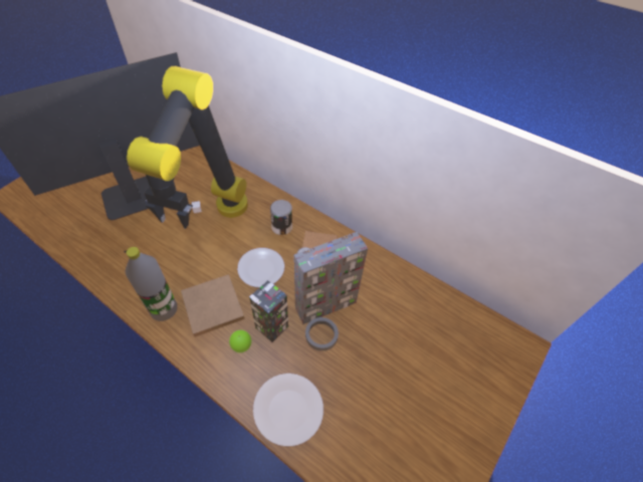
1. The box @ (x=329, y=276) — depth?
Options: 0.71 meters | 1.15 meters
1.15 meters
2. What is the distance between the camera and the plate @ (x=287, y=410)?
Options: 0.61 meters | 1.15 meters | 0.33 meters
1.15 meters
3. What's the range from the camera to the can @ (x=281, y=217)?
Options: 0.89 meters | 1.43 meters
1.43 meters
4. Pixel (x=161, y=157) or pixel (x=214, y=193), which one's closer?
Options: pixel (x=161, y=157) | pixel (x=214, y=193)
pixel (x=161, y=157)
